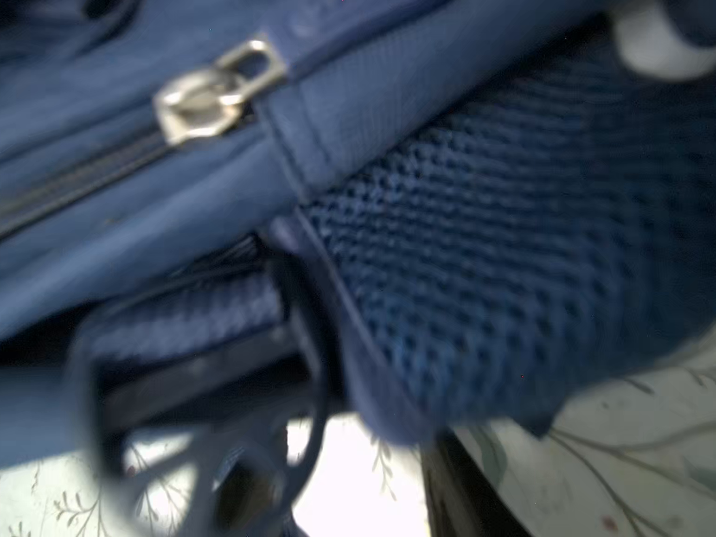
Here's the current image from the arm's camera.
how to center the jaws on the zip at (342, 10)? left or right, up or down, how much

1 millimetre to the left; 97 millimetres up

